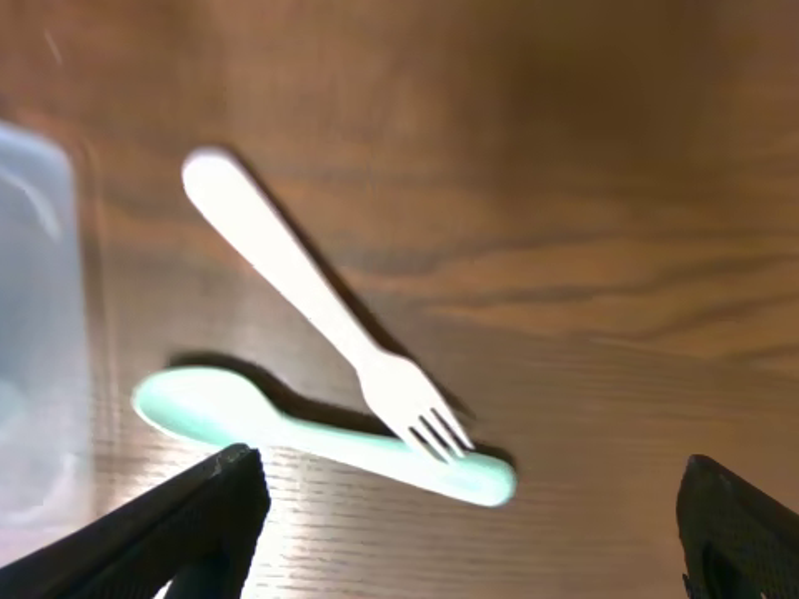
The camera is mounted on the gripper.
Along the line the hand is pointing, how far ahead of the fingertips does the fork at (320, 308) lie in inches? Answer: 5.1 inches
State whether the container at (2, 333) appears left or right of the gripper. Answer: Left
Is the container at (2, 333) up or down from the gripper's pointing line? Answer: Down
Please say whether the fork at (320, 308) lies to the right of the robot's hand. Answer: No
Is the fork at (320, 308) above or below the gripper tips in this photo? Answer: Above
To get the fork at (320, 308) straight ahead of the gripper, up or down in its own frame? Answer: Down
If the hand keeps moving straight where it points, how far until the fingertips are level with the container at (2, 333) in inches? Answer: 4.5 inches
